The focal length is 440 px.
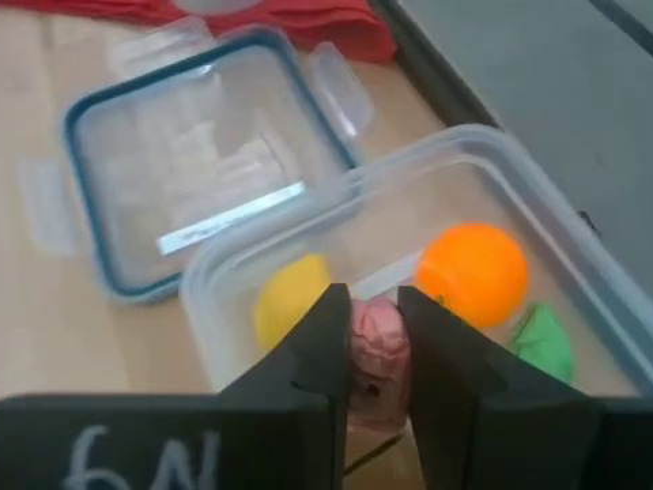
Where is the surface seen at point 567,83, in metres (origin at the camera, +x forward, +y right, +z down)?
(1.390, 0.770, -0.514)

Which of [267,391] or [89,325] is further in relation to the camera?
[89,325]

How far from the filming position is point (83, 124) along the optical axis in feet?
1.022

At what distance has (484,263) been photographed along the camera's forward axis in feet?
0.678

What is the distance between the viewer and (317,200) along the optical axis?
210 mm

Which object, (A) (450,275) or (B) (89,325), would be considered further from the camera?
(B) (89,325)

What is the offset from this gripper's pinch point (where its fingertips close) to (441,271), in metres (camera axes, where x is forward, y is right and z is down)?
(0.105, 0.045, -0.005)

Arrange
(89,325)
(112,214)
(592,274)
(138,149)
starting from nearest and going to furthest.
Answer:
(592,274)
(89,325)
(112,214)
(138,149)

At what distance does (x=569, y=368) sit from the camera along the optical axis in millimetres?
205

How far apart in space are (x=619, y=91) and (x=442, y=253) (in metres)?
1.520

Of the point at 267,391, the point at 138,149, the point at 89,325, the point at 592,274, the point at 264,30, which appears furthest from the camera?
the point at 264,30

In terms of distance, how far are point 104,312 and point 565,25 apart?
175.5 centimetres

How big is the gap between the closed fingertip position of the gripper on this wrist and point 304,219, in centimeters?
11.0

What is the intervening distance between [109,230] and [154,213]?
29 mm

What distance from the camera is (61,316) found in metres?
0.260

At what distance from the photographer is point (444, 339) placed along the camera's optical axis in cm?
7.6

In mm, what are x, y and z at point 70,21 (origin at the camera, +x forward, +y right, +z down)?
(367, -215, -187)

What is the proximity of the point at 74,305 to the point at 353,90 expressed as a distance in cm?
22.2

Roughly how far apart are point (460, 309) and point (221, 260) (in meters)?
0.115

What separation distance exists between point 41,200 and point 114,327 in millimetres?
110

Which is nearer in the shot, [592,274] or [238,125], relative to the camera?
[592,274]

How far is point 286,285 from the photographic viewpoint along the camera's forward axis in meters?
0.214

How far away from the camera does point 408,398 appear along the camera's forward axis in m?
0.092

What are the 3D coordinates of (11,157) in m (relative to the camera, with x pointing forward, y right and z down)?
(0.311, -0.223, -0.062)

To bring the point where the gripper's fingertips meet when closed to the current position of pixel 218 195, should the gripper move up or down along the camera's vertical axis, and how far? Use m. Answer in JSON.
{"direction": "up", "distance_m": 0.050}

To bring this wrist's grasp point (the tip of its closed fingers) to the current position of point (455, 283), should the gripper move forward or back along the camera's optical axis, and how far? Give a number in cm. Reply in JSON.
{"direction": "forward", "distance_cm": 10.0}

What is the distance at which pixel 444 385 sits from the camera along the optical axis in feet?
0.239
